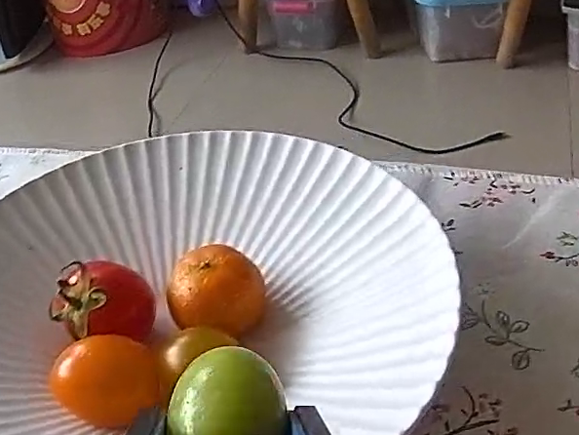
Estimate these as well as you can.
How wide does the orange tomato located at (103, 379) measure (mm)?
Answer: Around 38mm
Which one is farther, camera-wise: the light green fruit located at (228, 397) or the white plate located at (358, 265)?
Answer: The white plate
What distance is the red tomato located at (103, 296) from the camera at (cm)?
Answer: Around 25.5cm
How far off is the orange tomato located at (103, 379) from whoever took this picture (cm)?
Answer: Around 24.1cm
